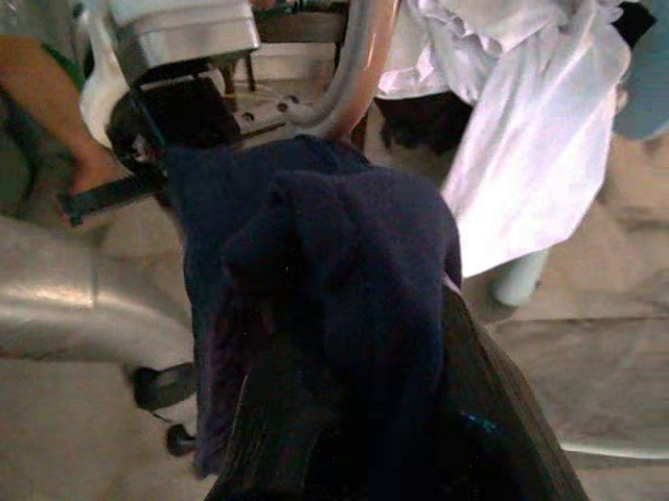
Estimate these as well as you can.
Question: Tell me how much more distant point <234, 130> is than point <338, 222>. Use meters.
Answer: around 0.091 m

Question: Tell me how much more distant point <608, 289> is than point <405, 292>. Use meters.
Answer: around 0.944 m

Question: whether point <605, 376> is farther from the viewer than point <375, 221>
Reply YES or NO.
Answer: YES

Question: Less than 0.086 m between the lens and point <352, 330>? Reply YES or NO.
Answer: YES

